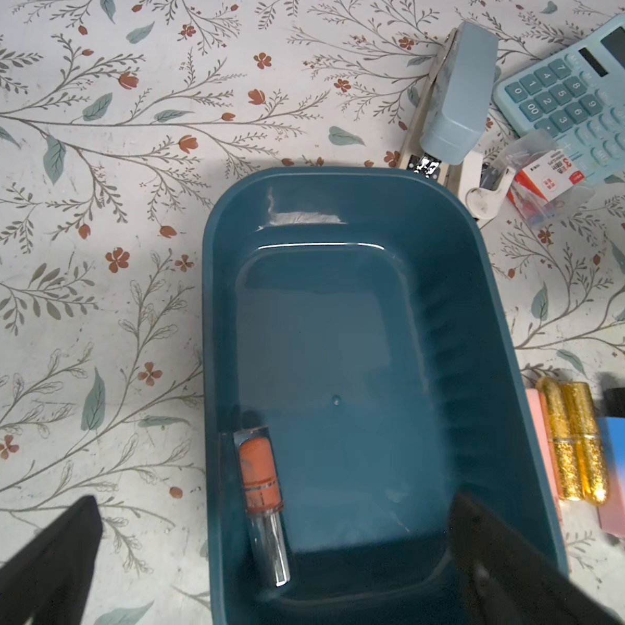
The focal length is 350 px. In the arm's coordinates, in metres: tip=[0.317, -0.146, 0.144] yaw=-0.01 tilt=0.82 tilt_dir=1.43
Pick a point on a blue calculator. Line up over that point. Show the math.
Blue calculator: at (600, 92)
Spot straight below the gripper: (244, 476)
Gap right in the picture ~ 0.317 m
Gap up in the picture ~ 0.299 m
Picture right, in the arm's axes = (cos(yaw), sin(yaw)) = (cos(-0.01), sin(-0.01)) = (1.000, -0.010)
Picture up, in the arm's axes = (-sin(yaw), cos(yaw)) = (0.010, 1.000)
Move = gap right * picture right + gap up * picture up = 0.317 * (1.000, -0.010) + 0.299 * (0.010, 1.000) = (0.320, 0.296) m
Target = tip + move = (0.317, -0.146) + (0.320, 0.296) = (0.637, 0.150) m
Distance to move = sqrt(0.320**2 + 0.296**2) = 0.436 m
Lined up already (within 0.02 m)? 0.436 >= 0.02, so no
